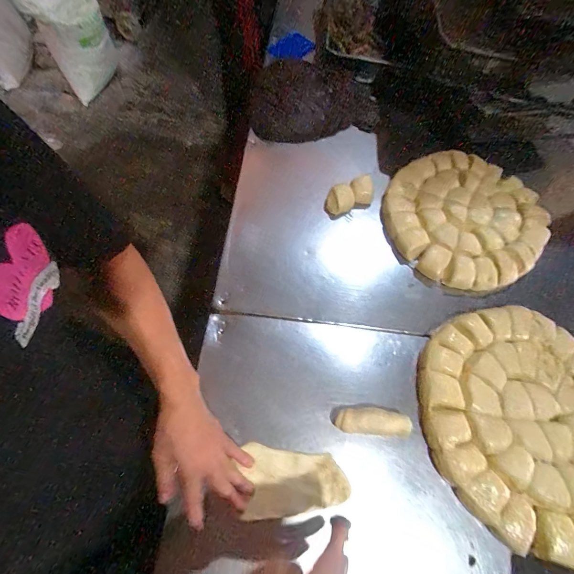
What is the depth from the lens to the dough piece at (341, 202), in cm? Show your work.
Opposite edges: (339, 183), (339, 216)
Real span across the line of sight ≈ 6.6 cm
Apparent span = 216 − 183 = 33 px
Focal length ≈ 320 px
Depth = focal length × real span / apparent span = 320 × 6.6 / 33 = 64.0 cm
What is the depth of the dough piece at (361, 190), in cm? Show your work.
Opposite edges: (362, 175), (362, 207)
Real span across the line of sight ≈ 6.5 cm
Apparent span = 207 − 175 = 32 px
Depth = focal length × real span / apparent span = 320 × 6.5 / 32 = 65.0 cm
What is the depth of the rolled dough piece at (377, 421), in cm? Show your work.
Opposite edges: (333, 418), (412, 424)
Real span across the line of sight ≈ 11.5 cm
Apparent span = √((412 − 333)² + (424 − 418)²) = 79 px
Depth = focal length × real span / apparent span = 320 × 11.5 / 79 = 46.6 cm
